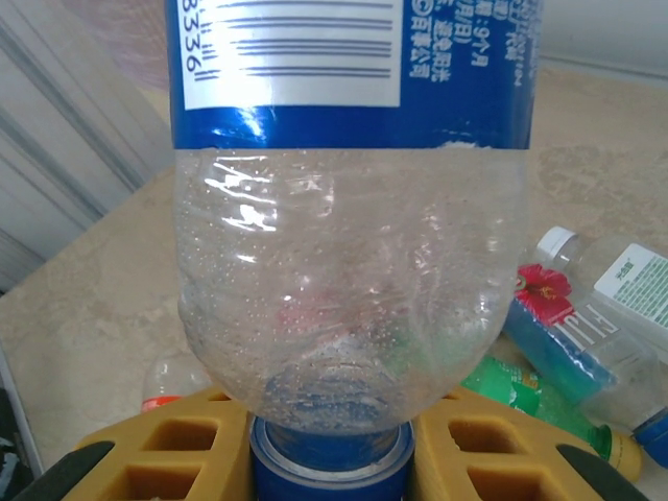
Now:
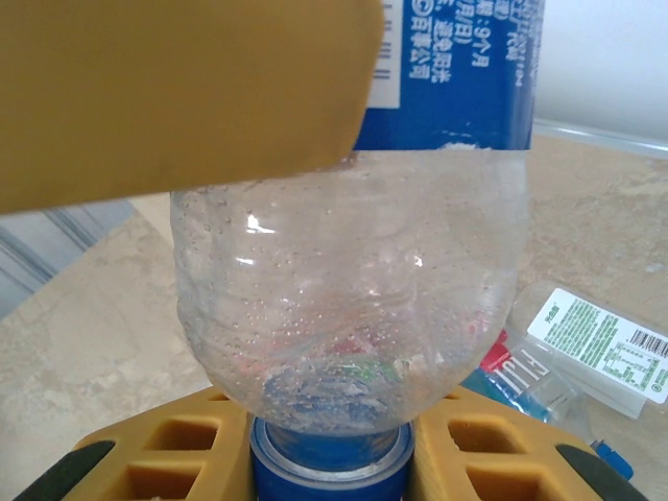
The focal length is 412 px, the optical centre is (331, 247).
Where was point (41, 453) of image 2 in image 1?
[93, 375]
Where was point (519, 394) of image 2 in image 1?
[581, 350]
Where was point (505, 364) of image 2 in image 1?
[567, 319]
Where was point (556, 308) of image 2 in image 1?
[630, 265]
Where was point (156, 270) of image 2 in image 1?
hidden
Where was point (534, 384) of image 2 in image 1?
[600, 342]
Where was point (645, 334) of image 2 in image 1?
out of view
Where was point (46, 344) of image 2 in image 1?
[97, 278]
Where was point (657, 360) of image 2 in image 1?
out of view
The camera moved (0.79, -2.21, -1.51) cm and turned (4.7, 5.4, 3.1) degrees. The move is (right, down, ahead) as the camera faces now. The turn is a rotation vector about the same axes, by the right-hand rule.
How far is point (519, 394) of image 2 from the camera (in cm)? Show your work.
In image 1: (581, 350)
Lens distortion: small
With the camera's turn undone = (581, 350) rotated by (-4.7, -5.4, -3.1) degrees = (541, 368)
Parallax in y = 368 - 394 = -26 px
Pixels from centre = 368 - 247 = 121 px
Depth = (focal length · move down - pixels from centre · move ahead) / parallax = (412 · (-2.21) - 121 · (-1.51)) / (-26) = (-910.52 - (-182.71)) / (-26) = -727.81 / (-26) = 28.0 cm
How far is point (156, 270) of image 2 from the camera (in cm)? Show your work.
In image 1: hidden, so can't triangulate
Depth by eye ≈ 53.7 cm
